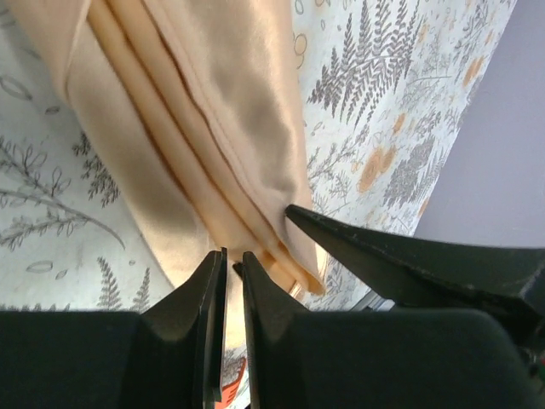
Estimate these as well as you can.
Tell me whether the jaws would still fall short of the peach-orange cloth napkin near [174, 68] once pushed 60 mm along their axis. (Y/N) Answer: N
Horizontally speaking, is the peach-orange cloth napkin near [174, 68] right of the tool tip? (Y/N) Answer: N
